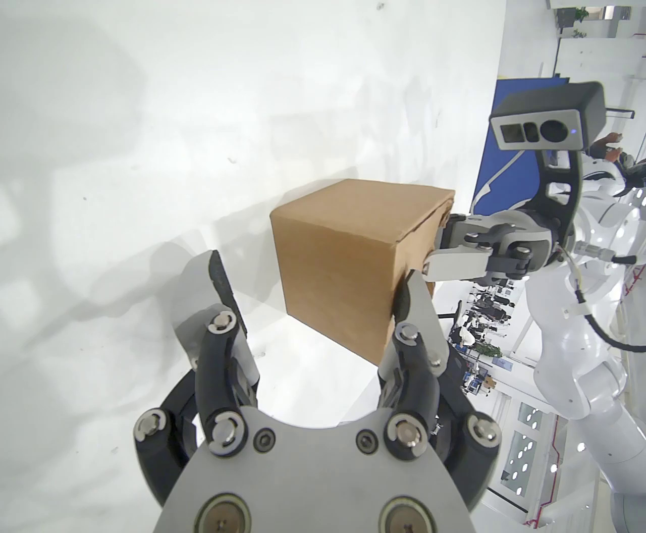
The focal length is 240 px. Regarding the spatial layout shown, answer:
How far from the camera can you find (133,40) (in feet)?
0.25

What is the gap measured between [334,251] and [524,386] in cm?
804.7

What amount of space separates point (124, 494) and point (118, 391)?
0.08 meters

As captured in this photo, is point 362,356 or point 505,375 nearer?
point 362,356

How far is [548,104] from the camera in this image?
0.14 metres

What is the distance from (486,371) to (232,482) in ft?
25.52

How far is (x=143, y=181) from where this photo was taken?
0.09 meters

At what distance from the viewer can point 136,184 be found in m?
0.09

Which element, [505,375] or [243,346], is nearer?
[243,346]

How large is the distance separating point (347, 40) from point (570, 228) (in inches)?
9.17

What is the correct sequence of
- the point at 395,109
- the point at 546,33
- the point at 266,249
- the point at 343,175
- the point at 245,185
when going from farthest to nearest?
the point at 546,33 > the point at 395,109 > the point at 343,175 > the point at 266,249 > the point at 245,185

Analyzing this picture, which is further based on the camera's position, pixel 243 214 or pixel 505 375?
pixel 505 375

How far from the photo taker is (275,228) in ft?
0.48

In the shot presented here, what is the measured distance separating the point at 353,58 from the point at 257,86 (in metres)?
0.08

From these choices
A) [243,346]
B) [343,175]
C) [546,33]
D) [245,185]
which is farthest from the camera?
[546,33]

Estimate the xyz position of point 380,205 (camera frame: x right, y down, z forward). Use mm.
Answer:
(37, -37, 134)

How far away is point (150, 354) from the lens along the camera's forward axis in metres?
0.12

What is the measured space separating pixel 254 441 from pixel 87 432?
0.345ft

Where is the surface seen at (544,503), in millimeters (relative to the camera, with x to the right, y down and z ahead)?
(4843, 4846, 4309)

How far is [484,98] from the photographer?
394 mm

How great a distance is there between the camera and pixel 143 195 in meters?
0.09

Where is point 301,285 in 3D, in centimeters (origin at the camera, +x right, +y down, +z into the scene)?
(-0.8, 0.8, 15.3)

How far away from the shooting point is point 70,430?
3.80 inches
